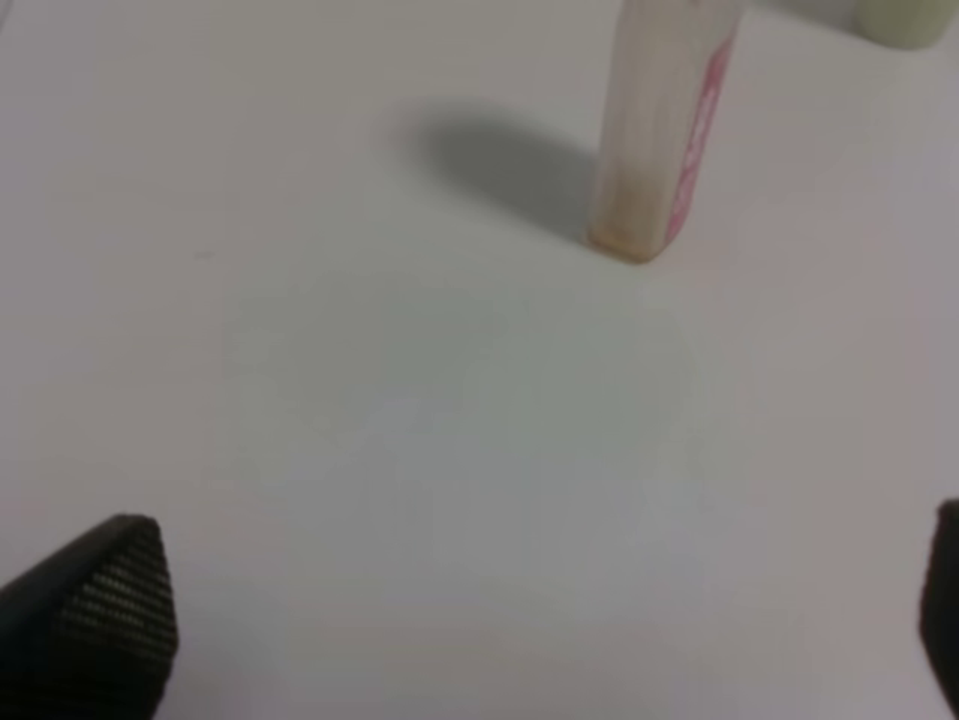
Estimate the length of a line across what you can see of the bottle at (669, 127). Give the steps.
Real size ≈ 4.1 cm
Opposite edges: (604, 109), (708, 138)
Apparent size = √((708 - 604)² + (138 - 109)²) = 108 px
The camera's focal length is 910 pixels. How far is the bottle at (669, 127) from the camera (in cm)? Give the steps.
Distance from the camera = focal length × real size / apparent size = 910 × 4.1 / 108 = 34.5 cm
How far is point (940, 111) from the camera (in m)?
0.443
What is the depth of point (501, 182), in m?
0.406
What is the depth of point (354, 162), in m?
0.413
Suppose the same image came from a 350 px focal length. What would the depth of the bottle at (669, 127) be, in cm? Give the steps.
Distance from the camera = focal length × real size / apparent size = 350 × 4.1 / 108 = 13.3 cm
